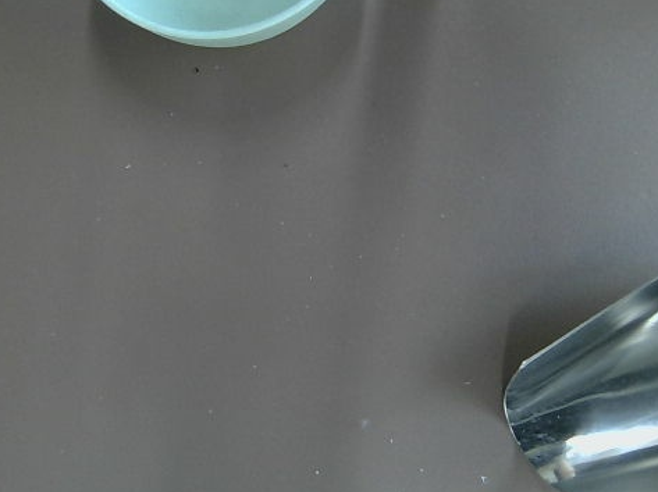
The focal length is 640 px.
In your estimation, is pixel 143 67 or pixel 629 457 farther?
pixel 143 67

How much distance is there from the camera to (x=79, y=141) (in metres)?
0.314

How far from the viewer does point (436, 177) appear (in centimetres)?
30.4

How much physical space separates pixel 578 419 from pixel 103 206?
0.240 meters

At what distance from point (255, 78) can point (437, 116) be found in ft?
0.294

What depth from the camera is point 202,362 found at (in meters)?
0.307

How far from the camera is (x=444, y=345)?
0.302 m

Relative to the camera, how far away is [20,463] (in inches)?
12.20

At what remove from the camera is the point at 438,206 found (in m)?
0.304

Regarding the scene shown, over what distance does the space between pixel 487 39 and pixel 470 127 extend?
0.042m

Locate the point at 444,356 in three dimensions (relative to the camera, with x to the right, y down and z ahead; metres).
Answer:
(0.053, 0.051, 0.301)

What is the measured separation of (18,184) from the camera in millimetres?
315

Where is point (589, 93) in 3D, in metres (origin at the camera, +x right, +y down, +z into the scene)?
(0.120, -0.071, 0.302)

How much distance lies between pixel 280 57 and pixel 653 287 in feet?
0.650

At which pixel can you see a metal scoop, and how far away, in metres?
(644, 413), 0.281 metres

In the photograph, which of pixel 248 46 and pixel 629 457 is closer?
pixel 629 457

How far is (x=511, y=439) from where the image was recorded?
0.981 feet
